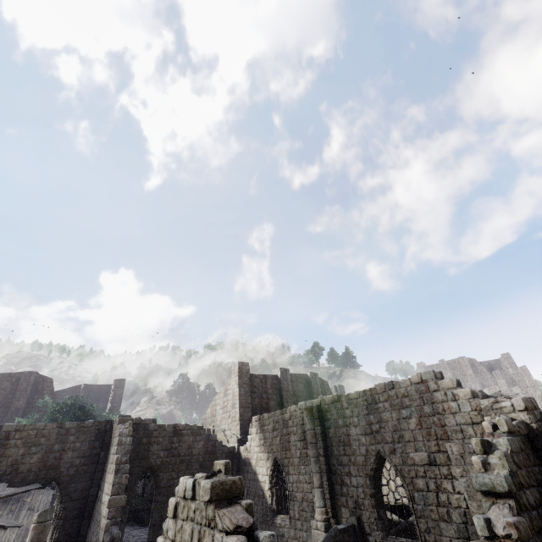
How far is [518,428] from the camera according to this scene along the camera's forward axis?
8422mm

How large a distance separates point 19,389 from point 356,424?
39293 millimetres

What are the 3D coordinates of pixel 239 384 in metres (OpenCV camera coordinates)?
(-2.91, 10.34, 24.80)

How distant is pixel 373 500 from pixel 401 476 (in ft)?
6.83

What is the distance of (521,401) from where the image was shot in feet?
29.5

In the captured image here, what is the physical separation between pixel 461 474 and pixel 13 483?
865 inches

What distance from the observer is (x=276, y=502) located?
17.5m

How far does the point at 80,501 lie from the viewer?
15.9 meters

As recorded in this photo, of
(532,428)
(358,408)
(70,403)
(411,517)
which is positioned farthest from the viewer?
(70,403)

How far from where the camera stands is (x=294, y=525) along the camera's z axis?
15.5 metres

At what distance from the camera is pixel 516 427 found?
8469 mm

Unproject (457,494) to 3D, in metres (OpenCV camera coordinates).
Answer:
(6.79, 8.14, 9.85)

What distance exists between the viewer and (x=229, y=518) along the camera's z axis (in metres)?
5.14

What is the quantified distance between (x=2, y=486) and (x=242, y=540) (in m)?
15.7

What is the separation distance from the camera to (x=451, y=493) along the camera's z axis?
10008 mm

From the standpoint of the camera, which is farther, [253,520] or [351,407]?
[351,407]

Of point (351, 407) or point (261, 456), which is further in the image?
point (261, 456)

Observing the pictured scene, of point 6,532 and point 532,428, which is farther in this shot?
point 6,532

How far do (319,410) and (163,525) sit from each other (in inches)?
418

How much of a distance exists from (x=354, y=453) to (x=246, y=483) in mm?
10789

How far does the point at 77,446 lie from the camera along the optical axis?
16938 millimetres

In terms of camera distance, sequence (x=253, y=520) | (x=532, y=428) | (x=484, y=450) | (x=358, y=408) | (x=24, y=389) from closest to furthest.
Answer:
(x=253, y=520)
(x=484, y=450)
(x=532, y=428)
(x=358, y=408)
(x=24, y=389)

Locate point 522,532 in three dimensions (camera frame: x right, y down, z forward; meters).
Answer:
(5.73, 5.95, 6.17)
